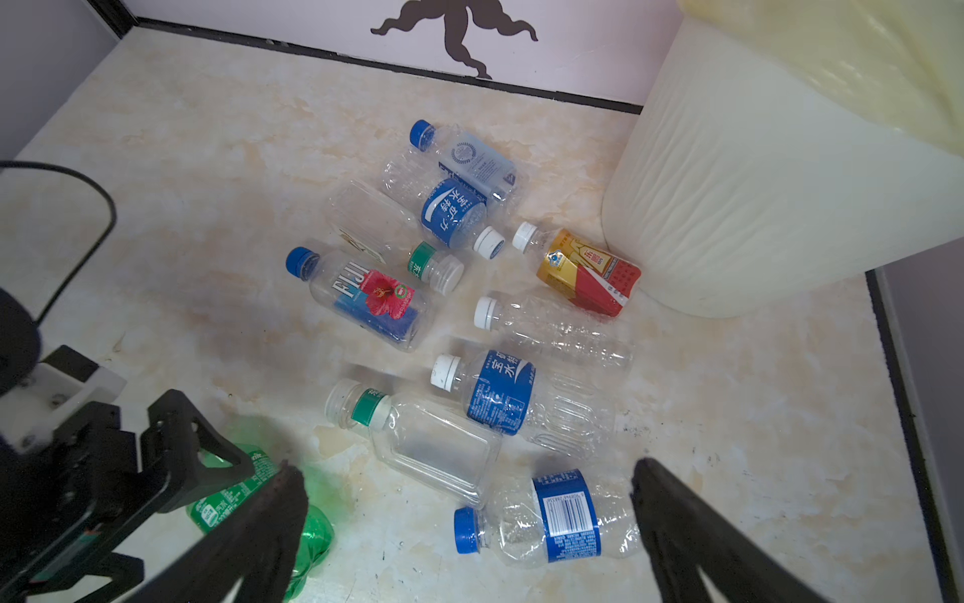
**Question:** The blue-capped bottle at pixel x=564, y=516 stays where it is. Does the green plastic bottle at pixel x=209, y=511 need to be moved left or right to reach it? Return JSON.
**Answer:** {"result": "right"}

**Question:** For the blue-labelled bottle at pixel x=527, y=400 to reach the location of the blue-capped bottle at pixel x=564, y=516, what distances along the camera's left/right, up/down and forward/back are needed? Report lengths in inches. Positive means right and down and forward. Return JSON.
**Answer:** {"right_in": 1.0, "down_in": 3.0, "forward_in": -1.0}

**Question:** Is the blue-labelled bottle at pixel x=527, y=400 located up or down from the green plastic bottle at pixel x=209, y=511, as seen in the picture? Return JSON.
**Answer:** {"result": "up"}

